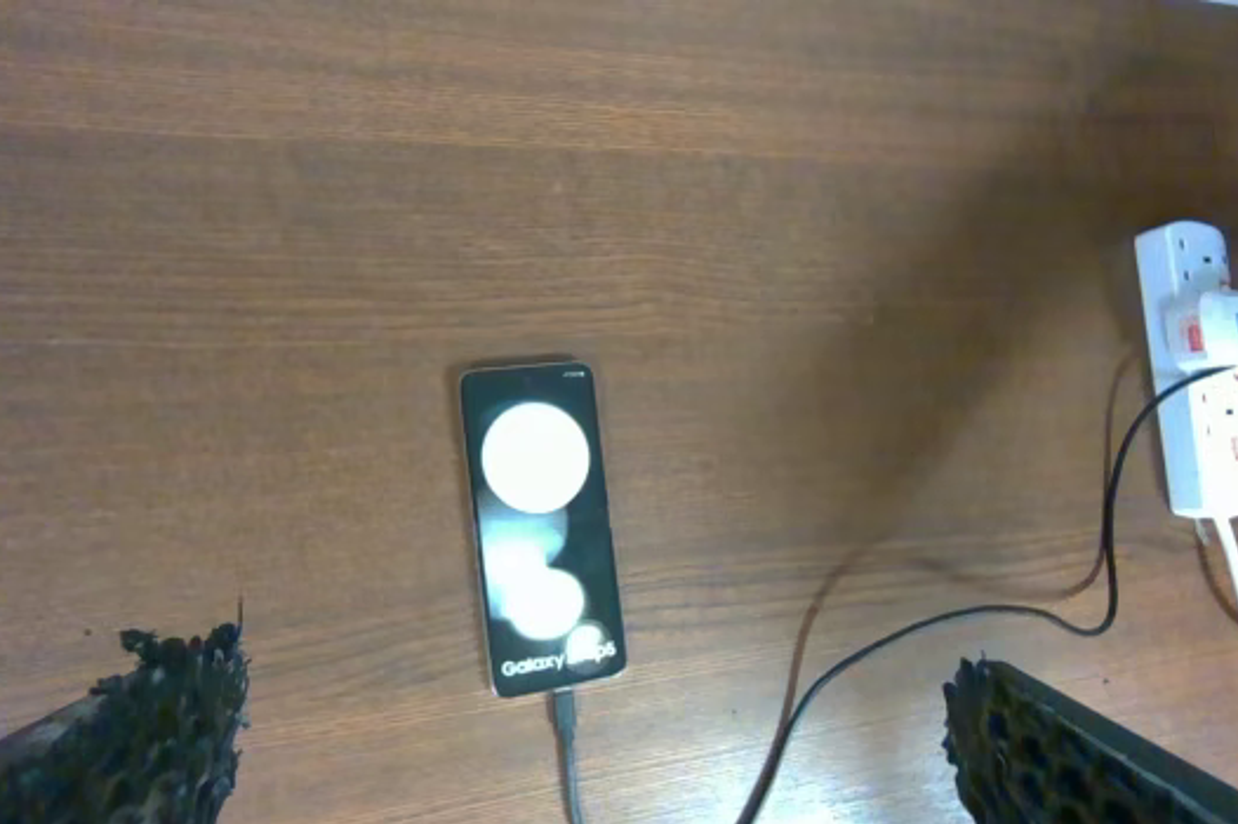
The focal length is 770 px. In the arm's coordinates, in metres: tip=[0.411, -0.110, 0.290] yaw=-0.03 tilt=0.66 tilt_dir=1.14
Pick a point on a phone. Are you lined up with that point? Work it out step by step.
Phone: at (554, 627)
Where the gripper would land if it went straight down: (428, 576)
Offset right in the image: about 0.063 m
Offset up in the image: about -0.026 m
Image right, in the arm's axes = (cos(yaw), sin(yaw)) = (cos(-0.03), sin(-0.03)) = (1.000, -0.030)
Image up, in the arm's axes = (-sin(yaw), cos(yaw)) = (0.030, 1.000)
Move = offset right * image right + offset up * image up = 0.063 * (1.000, -0.030) + (-0.026) * (0.030, 1.000) = (0.062, -0.028) m
New position = tip + move = (0.411, -0.110) + (0.062, -0.028) = (0.473, -0.138) m
Distance to move = sqrt(0.062^2 + (-0.028)^2) = 0.068 m
Lined up (within 0.02 m)? 0.068 >= 0.02, so no
